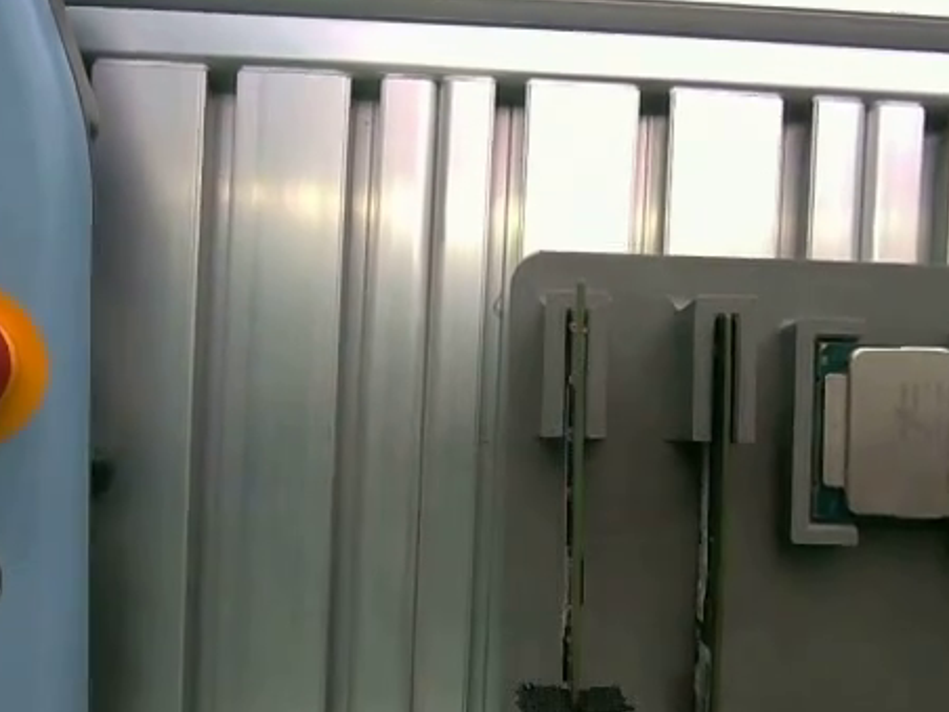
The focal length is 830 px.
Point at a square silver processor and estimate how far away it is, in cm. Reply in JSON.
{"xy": [920, 442], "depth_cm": 20.9}
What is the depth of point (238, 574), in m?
0.229
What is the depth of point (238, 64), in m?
0.226
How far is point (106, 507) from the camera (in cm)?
22.7
